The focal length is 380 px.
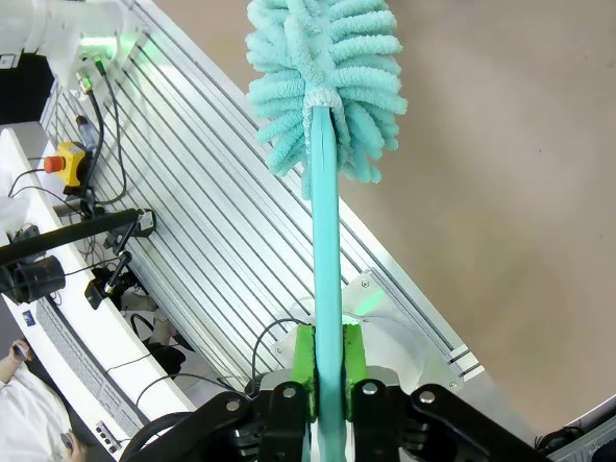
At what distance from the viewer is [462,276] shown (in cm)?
35.0

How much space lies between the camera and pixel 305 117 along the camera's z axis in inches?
5.30

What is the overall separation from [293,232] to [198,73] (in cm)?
32.0

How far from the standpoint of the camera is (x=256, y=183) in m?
0.591

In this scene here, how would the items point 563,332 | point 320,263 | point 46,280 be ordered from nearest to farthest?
1. point 320,263
2. point 563,332
3. point 46,280

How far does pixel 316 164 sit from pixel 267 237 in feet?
1.591

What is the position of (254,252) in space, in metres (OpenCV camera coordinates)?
(-0.088, 0.036, 0.626)

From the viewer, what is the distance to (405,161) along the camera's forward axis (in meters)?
0.348

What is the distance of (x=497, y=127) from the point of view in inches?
11.74

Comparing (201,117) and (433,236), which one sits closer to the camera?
(433,236)

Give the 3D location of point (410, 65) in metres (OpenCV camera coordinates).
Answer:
(0.094, -0.152, 0.320)

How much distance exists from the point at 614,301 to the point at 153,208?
2.450ft

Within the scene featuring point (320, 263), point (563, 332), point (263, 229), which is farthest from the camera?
point (263, 229)

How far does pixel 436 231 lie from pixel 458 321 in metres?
0.098

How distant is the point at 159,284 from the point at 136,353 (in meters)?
0.155

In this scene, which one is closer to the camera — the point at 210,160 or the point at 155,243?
the point at 210,160

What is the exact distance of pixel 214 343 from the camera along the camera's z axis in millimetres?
728

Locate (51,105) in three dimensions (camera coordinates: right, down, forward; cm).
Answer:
(-69.1, -34.4, 83.0)

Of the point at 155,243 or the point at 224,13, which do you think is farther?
the point at 155,243

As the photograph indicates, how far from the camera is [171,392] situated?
68.4 centimetres

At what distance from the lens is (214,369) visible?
0.749 m

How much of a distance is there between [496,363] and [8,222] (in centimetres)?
100.8

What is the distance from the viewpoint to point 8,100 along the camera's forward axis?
163.4cm
